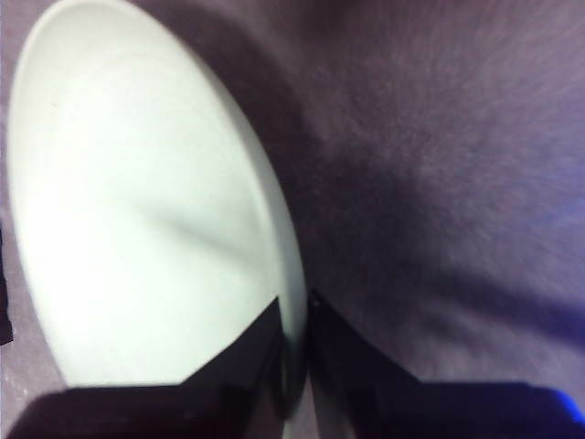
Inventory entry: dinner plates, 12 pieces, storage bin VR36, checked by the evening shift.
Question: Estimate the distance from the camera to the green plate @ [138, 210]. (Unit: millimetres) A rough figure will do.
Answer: 186

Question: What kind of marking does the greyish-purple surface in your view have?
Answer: Mottled, speckled texture

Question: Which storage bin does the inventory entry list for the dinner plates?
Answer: The dinner plates are listed in storage bin VR36.

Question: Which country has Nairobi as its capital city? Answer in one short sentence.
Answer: Nairobi is the capital of Kenya.

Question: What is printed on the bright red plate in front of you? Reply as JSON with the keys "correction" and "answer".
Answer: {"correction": "The plate is not bright red; it is a pale, whitish green.", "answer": "No print is visible on it."}

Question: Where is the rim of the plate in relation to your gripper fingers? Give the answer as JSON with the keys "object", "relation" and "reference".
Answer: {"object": "plate rim", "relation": "between", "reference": "the tips of the gripper fingers"}

